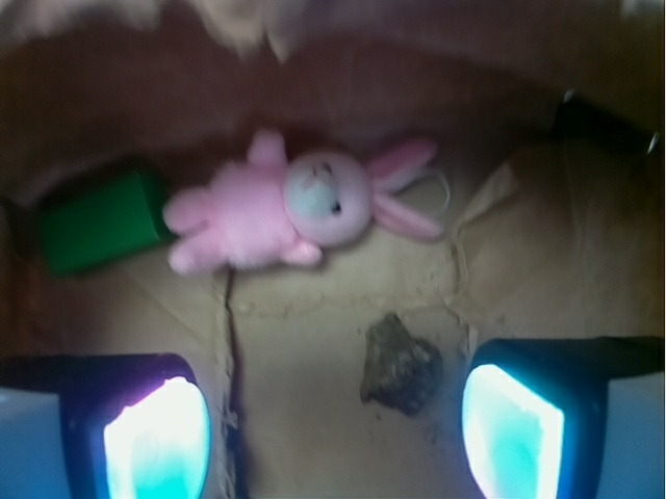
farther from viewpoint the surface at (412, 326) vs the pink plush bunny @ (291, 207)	the surface at (412, 326)
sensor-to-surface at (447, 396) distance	15.2 centimeters
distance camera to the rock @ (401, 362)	12.7 centimeters
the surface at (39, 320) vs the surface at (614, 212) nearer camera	the surface at (614, 212)
